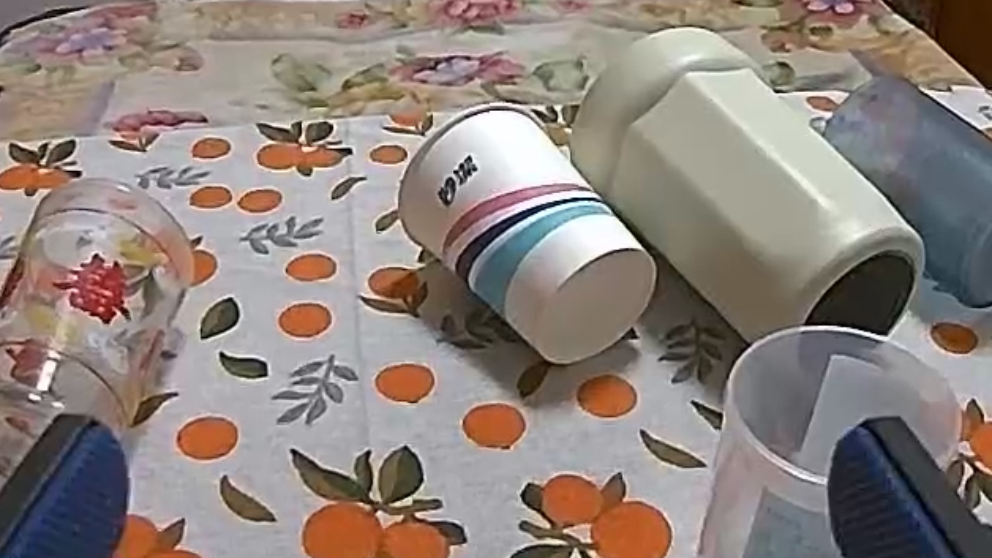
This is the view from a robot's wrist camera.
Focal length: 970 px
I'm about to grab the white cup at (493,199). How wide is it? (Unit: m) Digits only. 0.057
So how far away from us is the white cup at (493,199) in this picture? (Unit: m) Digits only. 0.344
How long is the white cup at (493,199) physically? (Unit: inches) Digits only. 4.1
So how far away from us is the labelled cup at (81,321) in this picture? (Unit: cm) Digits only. 27.6
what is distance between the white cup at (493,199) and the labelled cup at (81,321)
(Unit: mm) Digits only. 148
